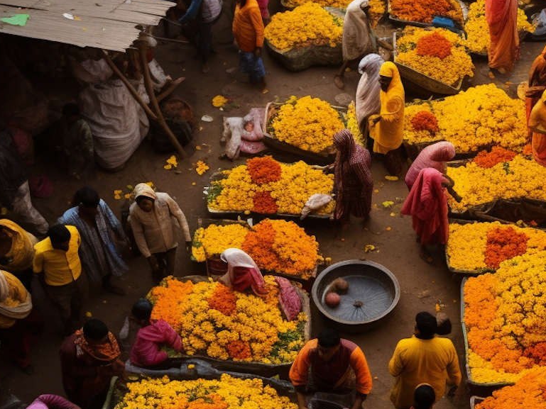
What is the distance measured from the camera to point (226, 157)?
11510 millimetres

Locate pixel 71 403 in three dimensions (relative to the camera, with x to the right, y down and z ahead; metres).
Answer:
(-1.84, 1.83, 7.88)

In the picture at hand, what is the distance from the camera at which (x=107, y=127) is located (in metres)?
11.1

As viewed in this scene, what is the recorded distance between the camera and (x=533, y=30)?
13.1 metres

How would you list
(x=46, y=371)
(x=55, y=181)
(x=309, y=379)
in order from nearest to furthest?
1. (x=309, y=379)
2. (x=46, y=371)
3. (x=55, y=181)

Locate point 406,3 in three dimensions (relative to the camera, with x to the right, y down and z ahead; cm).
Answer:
(216, -328, 1299)

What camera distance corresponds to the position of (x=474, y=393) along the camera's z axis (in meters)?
8.26

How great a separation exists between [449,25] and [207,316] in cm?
694

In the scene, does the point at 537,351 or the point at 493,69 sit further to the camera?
the point at 493,69

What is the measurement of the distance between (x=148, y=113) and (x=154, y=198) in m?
2.51

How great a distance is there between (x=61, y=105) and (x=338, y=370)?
595 cm

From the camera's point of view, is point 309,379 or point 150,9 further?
point 150,9

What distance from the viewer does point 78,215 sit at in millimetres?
9091

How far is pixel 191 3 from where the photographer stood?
12376mm

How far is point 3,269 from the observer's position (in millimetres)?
8751

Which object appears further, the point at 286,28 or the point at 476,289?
the point at 286,28

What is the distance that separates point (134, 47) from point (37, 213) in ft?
7.79

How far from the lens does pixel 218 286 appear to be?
867 cm

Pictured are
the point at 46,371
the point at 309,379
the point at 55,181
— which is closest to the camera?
the point at 309,379

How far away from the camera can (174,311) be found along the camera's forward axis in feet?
28.4

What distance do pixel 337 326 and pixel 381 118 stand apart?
9.35 feet

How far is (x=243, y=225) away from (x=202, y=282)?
3.72ft

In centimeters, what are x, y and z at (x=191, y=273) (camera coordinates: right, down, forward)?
(-98, 84, 1015)
